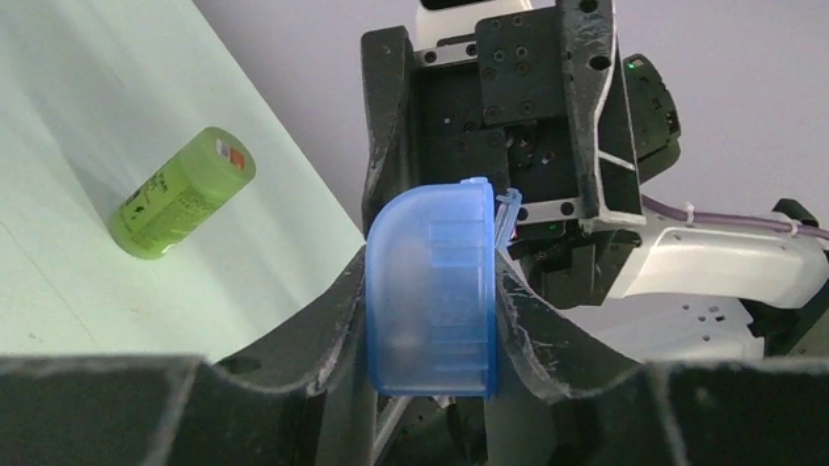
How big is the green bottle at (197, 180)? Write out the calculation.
True span ≈ 11.5 cm
Edge pixels: (122, 247), (240, 143)
Apparent span = √((240 − 122)² + (247 − 143)²) = 157 px
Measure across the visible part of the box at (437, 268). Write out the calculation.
True span ≈ 4.0 cm
Edge pixels: (421, 395), (448, 184)
Apparent span = √((448 − 421)² + (395 − 184)²) = 213 px
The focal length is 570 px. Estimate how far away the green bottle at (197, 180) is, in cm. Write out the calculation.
Distance from the camera = focal length × true span / apparent span = 570 × 11.5 / 157 = 41.8 cm
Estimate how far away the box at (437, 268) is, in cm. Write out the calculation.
Distance from the camera = focal length × true span / apparent span = 570 × 4.0 / 213 = 10.7 cm
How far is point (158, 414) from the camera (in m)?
0.03
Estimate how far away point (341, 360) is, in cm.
7.9
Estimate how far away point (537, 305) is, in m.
0.10
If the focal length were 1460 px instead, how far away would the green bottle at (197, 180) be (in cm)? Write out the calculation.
Distance from the camera = focal length × true span / apparent span = 1460 × 11.5 / 157 = 106.9 cm
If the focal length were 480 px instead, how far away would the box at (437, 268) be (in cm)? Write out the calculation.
Distance from the camera = focal length × true span / apparent span = 480 × 4.0 / 213 = 9.0 cm
